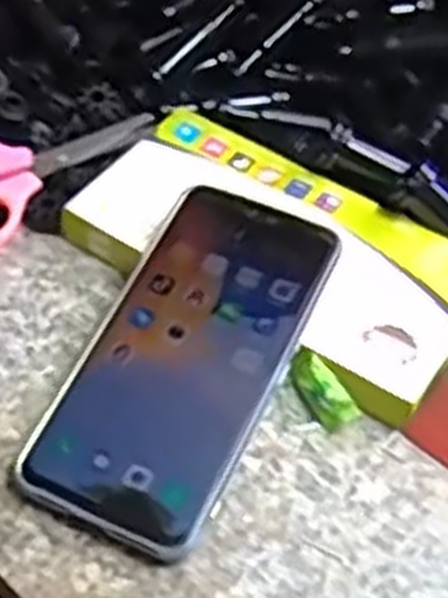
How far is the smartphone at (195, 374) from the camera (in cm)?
41.2
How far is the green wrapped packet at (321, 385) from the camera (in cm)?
42.3
